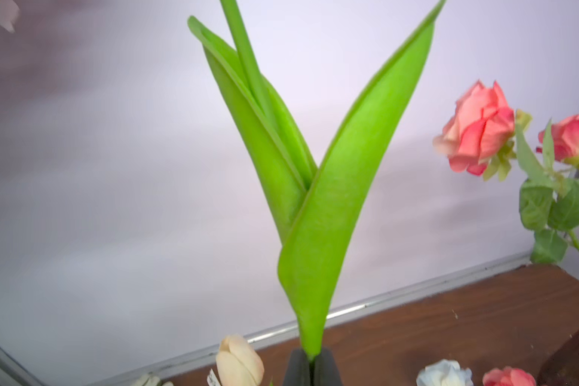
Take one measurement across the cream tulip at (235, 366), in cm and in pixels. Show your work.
True size ≈ 3.2 cm
Endpoints: (218, 372), (260, 359)
Apparent size = √((260 - 218)² + (372 - 359)²) = 44 px
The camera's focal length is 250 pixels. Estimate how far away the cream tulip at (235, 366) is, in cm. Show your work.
Distance = focal length · true size / apparent size = 250 · 3.2 / 44 = 18.2 cm
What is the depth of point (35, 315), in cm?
43.0
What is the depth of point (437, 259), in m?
0.565
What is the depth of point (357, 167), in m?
0.074
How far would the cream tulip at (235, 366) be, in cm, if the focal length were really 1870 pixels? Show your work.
Distance = focal length · true size / apparent size = 1870 · 3.2 / 44 = 136.0 cm
